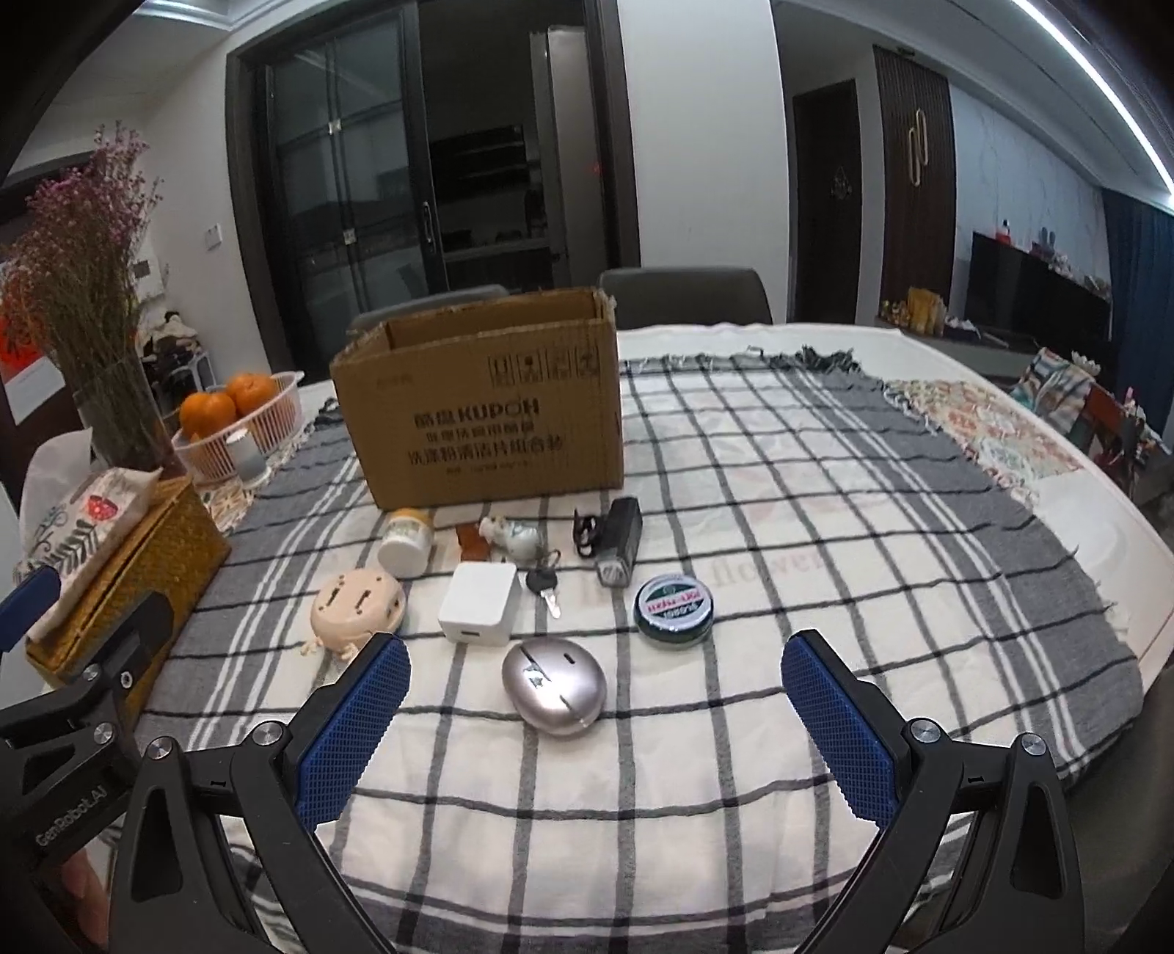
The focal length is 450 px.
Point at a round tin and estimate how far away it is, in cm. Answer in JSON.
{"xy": [674, 604], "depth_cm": 26.4}
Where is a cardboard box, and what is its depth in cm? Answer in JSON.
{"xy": [483, 398], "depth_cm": 32.8}
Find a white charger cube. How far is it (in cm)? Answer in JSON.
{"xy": [478, 607], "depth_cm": 26.9}
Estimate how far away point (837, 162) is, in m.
2.182
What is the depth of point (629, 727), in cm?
22.0
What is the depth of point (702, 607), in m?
0.259
